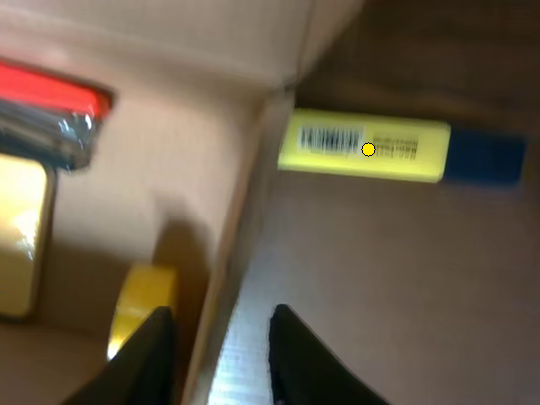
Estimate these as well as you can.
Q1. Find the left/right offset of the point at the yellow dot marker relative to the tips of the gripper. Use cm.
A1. Right: 6.7 centimeters.

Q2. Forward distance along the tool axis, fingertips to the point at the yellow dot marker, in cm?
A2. 8.7 centimeters.

